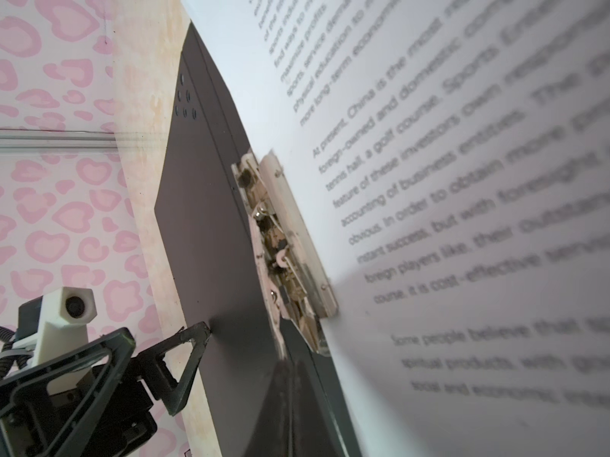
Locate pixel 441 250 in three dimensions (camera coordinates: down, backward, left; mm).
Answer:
(5, -70, -35)

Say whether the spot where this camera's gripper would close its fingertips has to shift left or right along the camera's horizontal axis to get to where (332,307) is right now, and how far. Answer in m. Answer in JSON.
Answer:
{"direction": "right", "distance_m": 0.017}

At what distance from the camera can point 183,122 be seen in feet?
0.667

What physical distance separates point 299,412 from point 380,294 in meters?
0.041

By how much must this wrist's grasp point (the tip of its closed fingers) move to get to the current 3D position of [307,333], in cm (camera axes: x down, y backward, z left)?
(-0.7, -2.0, -0.7)

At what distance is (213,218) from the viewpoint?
0.614ft

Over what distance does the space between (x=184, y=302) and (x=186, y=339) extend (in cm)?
7.5

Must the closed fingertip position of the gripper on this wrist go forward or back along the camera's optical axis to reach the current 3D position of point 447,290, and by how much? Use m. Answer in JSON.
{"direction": "back", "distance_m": 0.023}

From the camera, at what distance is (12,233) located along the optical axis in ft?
1.637

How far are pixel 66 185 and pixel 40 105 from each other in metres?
0.163

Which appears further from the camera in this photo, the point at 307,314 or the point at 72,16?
the point at 72,16

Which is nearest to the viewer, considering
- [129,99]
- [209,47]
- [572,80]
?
[572,80]

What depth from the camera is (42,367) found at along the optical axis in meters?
0.145

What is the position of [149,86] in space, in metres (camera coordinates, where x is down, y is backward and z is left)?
(-0.146, -0.272, 0.172)

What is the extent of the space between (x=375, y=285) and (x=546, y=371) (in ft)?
0.138

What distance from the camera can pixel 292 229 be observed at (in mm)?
109

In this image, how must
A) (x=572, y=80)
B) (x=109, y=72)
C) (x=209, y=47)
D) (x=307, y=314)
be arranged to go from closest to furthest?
(x=572, y=80) → (x=307, y=314) → (x=209, y=47) → (x=109, y=72)

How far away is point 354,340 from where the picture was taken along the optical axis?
0.098m

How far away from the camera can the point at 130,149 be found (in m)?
0.447

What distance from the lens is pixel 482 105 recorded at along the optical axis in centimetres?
5.7

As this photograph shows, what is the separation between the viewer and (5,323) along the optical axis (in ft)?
1.503

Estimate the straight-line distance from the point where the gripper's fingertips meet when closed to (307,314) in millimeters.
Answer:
25

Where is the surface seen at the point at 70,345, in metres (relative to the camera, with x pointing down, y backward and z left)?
(0.093, -0.206, 0.200)

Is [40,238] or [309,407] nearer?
[309,407]

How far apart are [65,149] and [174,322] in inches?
20.62

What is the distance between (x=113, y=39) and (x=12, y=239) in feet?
1.444

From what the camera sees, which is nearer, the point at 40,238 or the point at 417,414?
the point at 417,414
